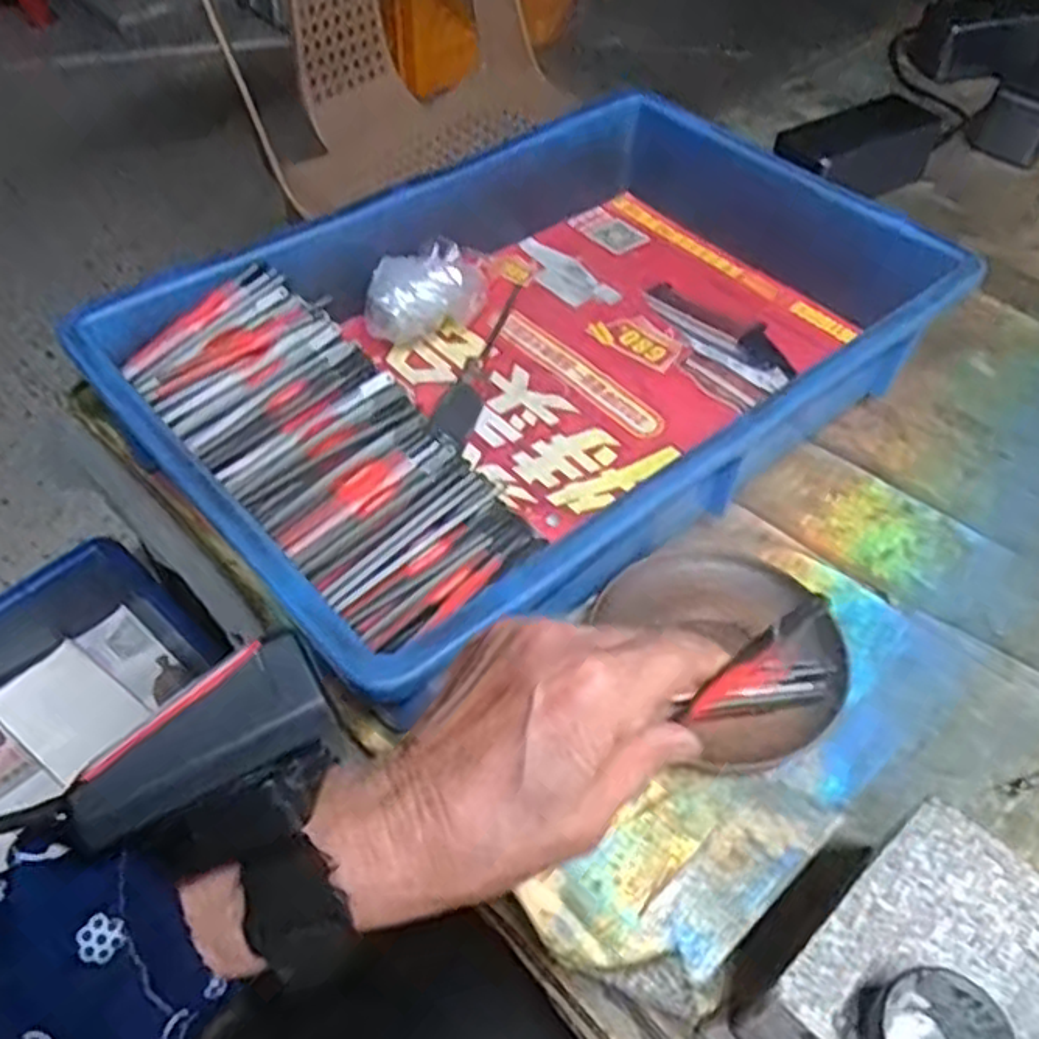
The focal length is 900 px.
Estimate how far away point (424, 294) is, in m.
0.53
